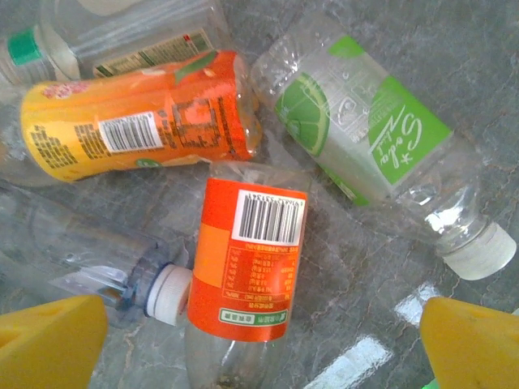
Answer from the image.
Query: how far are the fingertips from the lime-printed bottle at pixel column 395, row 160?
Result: About 97 millimetres.
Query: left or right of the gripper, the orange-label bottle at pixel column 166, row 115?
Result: Easy: left.
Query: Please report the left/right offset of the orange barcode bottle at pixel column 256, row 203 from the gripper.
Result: Roughly 3 millimetres left.
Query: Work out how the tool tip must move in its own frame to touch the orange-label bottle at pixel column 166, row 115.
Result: It's 50 millimetres left, 36 millimetres up and 96 millimetres forward.
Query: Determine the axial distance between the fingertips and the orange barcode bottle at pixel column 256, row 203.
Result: Close to 65 millimetres.
